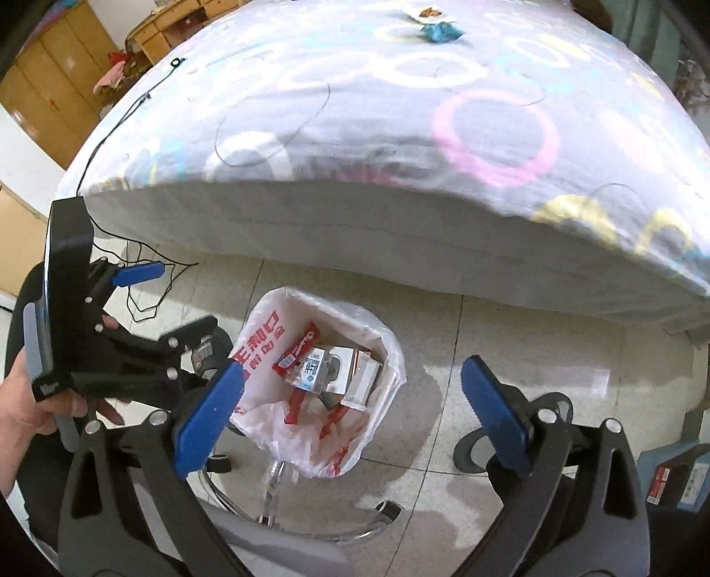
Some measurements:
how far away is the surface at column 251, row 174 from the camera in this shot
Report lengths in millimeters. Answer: 202 millimeters.
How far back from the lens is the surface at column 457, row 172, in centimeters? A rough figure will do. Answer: 16 centimeters.
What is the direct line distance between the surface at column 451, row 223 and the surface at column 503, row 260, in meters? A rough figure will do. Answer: 0.08 meters.
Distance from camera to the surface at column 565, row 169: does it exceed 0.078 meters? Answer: Yes.
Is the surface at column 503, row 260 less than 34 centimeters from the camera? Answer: Yes.
